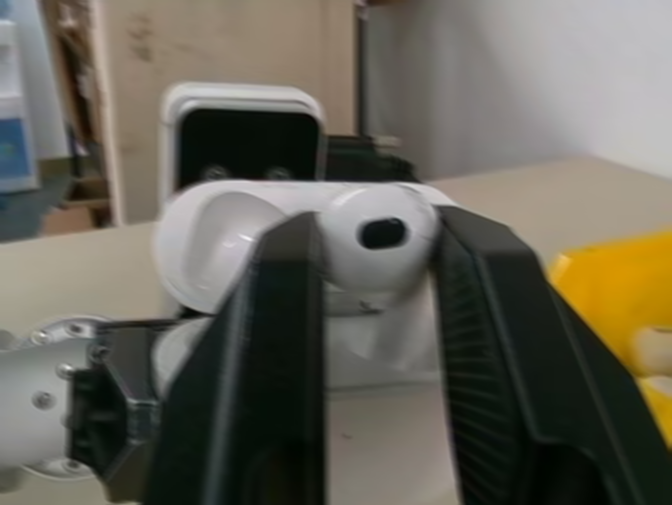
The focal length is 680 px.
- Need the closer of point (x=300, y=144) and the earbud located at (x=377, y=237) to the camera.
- The earbud located at (x=377, y=237)
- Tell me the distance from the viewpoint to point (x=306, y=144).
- 22.2 centimetres
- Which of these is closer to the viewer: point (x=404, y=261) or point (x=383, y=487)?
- Point (x=404, y=261)
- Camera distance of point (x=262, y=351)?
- 6.6 centimetres
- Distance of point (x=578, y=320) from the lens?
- 7.0 centimetres
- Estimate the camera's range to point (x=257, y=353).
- 6.6 centimetres
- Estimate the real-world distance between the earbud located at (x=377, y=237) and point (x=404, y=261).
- 0.5 centimetres
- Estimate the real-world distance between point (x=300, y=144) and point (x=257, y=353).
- 16.2 centimetres
